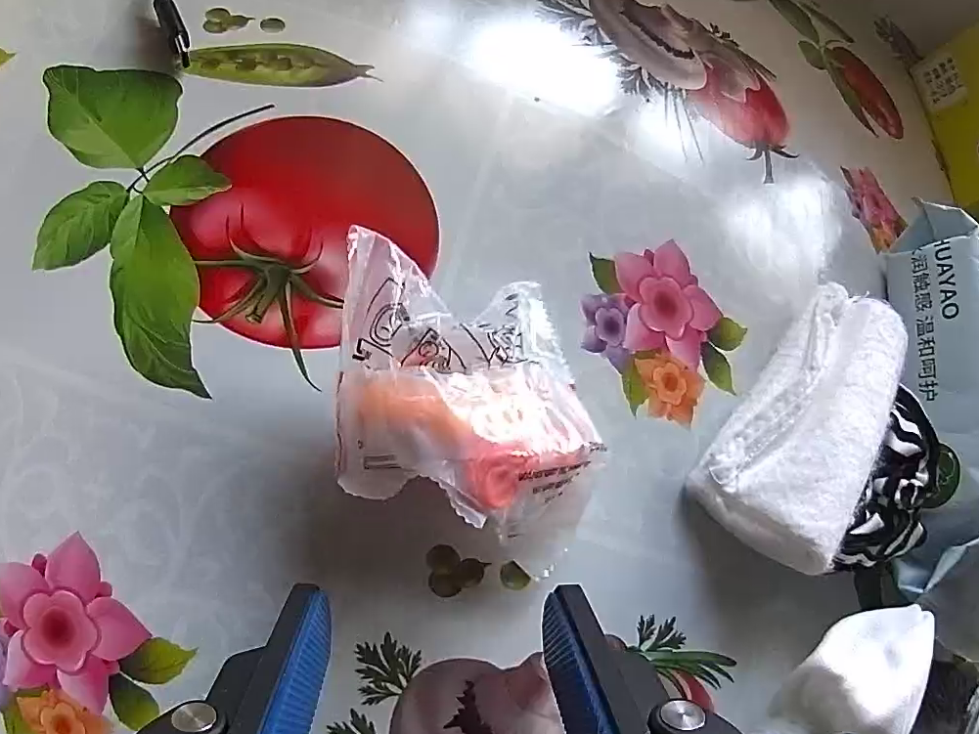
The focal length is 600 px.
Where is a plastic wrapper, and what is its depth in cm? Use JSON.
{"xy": [475, 408], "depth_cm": 10.4}
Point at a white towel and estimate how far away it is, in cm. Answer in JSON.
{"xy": [785, 474], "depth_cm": 14.5}
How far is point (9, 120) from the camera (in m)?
0.12
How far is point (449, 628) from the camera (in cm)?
13.9
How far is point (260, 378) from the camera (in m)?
0.14
